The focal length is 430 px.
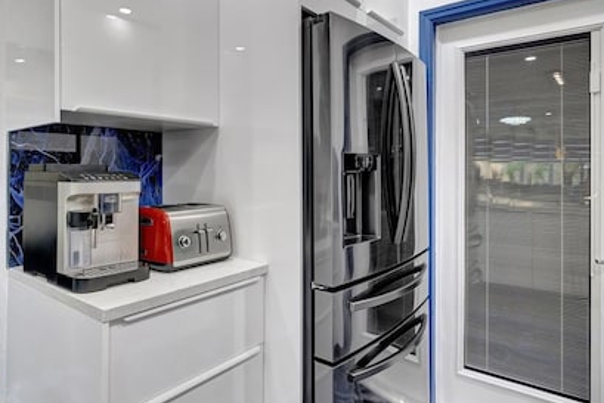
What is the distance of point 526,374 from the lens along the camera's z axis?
2.18 metres

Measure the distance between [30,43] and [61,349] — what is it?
0.97 m

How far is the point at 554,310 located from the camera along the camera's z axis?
2.11 m

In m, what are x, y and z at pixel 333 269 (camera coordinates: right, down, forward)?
(0.10, 0.23, 1.53)

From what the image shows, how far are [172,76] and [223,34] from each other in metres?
0.32

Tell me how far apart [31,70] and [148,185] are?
0.70m

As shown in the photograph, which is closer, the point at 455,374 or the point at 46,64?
the point at 46,64

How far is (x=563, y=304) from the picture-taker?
2089 millimetres

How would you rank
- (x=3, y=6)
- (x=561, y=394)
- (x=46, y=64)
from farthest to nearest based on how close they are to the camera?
(x=561, y=394), (x=3, y=6), (x=46, y=64)

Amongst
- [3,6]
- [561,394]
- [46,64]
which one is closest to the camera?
[46,64]

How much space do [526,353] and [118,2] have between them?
2313 millimetres

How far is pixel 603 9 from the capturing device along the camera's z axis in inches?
75.5

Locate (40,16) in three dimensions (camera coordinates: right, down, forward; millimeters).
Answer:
(-810, -571, 1250)

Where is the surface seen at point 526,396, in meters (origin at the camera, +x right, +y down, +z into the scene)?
(1.06, 0.92, 2.17)

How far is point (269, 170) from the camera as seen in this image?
1.60m

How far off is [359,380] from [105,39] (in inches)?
58.0

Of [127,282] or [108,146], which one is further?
[108,146]

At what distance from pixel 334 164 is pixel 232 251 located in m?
0.55

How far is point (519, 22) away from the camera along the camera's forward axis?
210cm

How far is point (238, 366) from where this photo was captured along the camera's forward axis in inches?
59.7

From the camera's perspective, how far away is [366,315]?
1.67 metres

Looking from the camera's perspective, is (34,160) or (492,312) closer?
(34,160)

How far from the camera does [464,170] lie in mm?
2293
